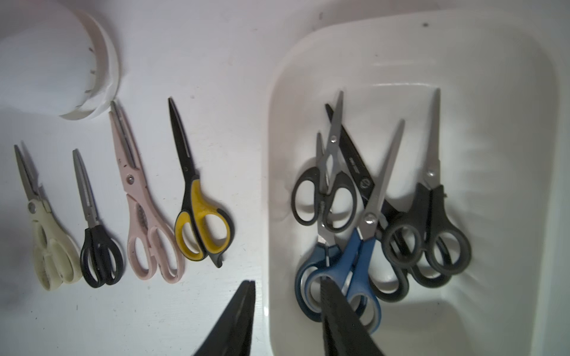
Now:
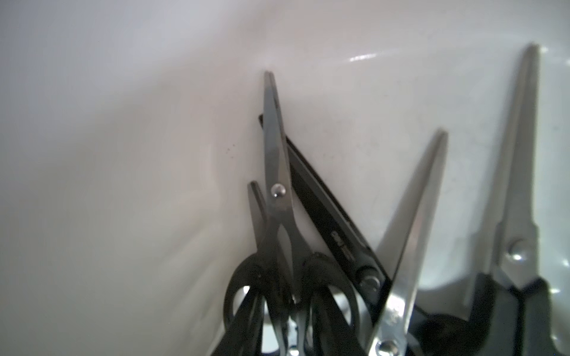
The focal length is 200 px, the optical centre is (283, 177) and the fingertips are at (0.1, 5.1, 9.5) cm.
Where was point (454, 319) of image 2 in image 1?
[405, 210]
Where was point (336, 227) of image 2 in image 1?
[352, 156]
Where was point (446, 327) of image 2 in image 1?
[400, 213]
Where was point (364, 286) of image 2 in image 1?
[362, 185]
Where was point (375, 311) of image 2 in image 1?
[367, 197]
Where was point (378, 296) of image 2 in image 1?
[368, 192]
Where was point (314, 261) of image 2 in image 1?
[341, 174]
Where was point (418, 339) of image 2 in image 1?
[386, 217]
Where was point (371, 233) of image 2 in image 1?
[369, 163]
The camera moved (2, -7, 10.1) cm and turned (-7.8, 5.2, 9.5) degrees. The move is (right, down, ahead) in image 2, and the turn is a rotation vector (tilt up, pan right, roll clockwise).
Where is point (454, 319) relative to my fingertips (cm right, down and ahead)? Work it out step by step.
In image 1: (405, 210)
Lens distortion: small
Without the rotation = (405, 210) rotated by (7.8, -5.2, -9.5) degrees = (382, 164)
Parallax in y = 164 − 319 = -155 px
Pixels from centre = 164 − 177 = -13 px
Depth = (focal length × move down − pixels from centre × move ahead) / parallax = (200 × (-7) − (-13) × 10.1) / (-155) = (-1400 − (-131.3)) / (-155) = -1268.7 / (-155) = 8.2 cm
Right of the camera ≈ 7.0 cm
Down from the camera ≈ 5.5 cm
From the fingertips = (right, down, depth) − fingertips = (7.0, 5.5, 8.2) − (0.1, 5.1, 9.5) = (6.9, 0.4, -1.3) cm
Between the fingers? no
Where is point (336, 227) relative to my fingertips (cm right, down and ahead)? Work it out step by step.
In image 1: (352, 156)
Lens distortion: small
Without the rotation = (352, 156) rotated by (7.8, -5.2, -9.5) degrees = (327, 119)
Parallax in y = 119 − 227 = -108 px
Pixels from centre = 119 − 177 = -58 px
Depth = (focal length × move down − pixels from centre × move ahead) / parallax = (200 × (-7) − (-58) × 10.1) / (-108) = (-1400 − (-585.8)) / (-108) = -814.2 / (-108) = 7.5 cm
Right of the camera = (x − centre x) × depth / focal length = (336 − 283) × 7.5 / 200 = 2.0 cm
Down from the camera = (y − centre y) × depth / focal length = (227 − 177) × 7.5 / 200 = 1.9 cm
From the fingertips = (right, down, depth) − fingertips = (2.0, 1.9, 7.5) − (0.1, 5.1, 9.5) = (1.9, -3.2, -2.0) cm
Between the fingers? no
